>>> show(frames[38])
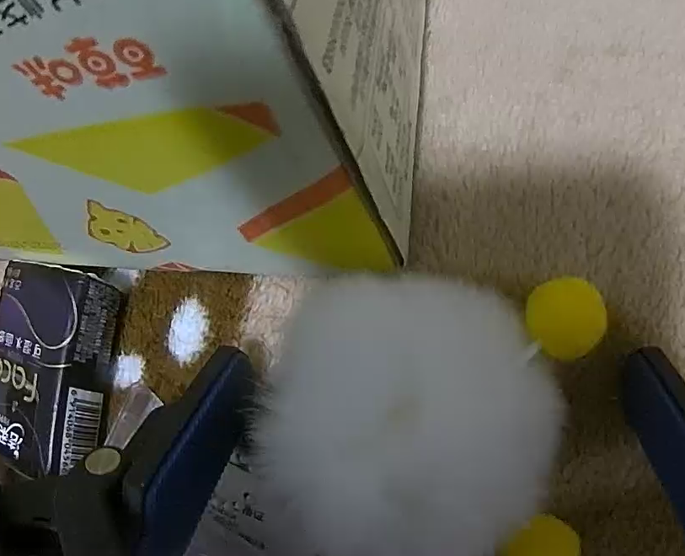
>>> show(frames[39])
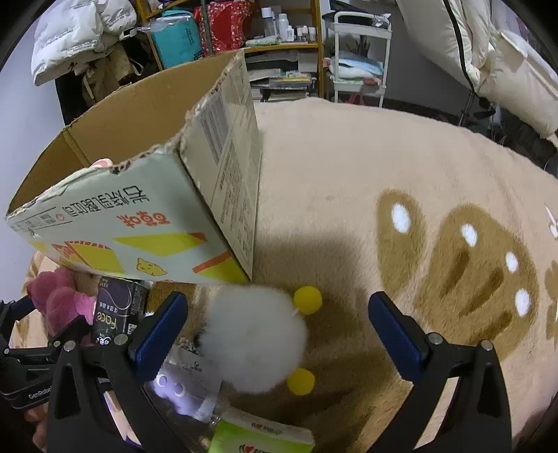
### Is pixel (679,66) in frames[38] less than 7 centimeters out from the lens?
no

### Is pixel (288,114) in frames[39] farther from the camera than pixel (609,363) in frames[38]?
yes

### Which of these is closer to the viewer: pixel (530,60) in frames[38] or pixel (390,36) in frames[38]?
pixel (390,36) in frames[38]

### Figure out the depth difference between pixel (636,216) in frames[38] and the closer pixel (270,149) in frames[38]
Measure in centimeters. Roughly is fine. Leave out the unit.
4

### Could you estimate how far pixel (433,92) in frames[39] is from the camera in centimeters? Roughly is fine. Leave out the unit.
82

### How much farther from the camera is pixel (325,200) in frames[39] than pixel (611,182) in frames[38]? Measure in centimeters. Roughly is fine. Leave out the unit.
6

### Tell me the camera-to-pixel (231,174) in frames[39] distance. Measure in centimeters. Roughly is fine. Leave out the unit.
10

